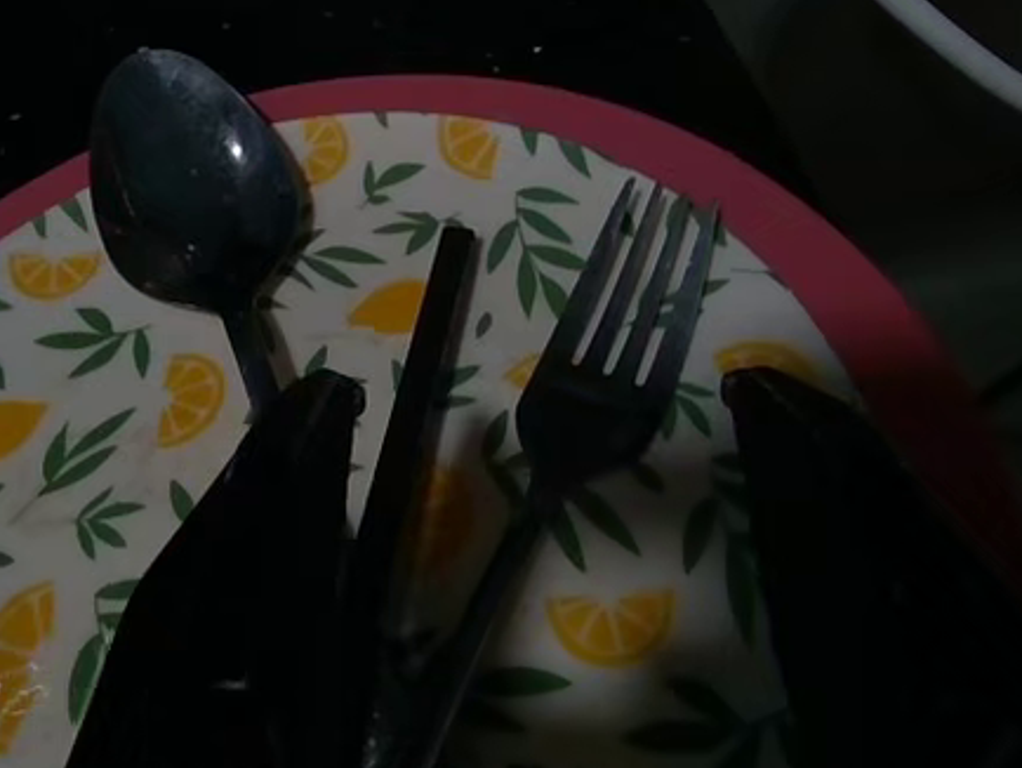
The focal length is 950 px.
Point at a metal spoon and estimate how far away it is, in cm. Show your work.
Pixel: (196, 189)
Edges: (136, 289), (281, 144)
Size in pixels = √((281 − 136)² + (289 − 144)²) = 205 px
True size ≈ 4.1 cm
Distance = focal length × true size ÷ size in pixels = 950 × 4.1 ÷ 205 = 19.0 cm
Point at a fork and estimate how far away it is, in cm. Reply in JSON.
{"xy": [587, 420], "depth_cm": 15.7}
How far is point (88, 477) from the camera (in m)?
0.170
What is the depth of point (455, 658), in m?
0.136
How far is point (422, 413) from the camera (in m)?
0.159
